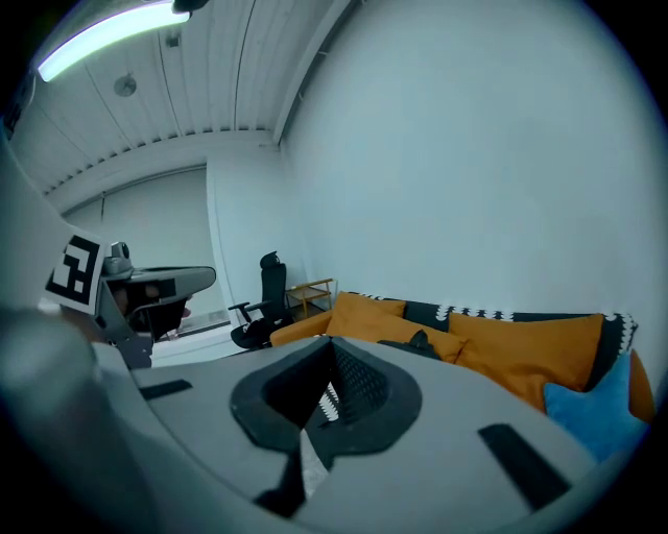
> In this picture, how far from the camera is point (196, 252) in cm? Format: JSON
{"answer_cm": 151.4}
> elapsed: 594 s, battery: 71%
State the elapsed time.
The elapsed time is 594 s.
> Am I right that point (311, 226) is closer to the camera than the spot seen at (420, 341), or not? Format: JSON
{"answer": false}
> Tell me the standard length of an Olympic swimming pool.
50 metres
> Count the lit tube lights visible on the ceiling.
There is one lit tube light on the ceiling.
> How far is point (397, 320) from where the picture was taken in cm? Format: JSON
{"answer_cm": 59.2}
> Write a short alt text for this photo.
Fisheye gripper view of a room with a cushioned sofa
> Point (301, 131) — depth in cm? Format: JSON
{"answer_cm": 133.8}
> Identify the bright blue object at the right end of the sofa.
It is a blue star-shaped cushion.
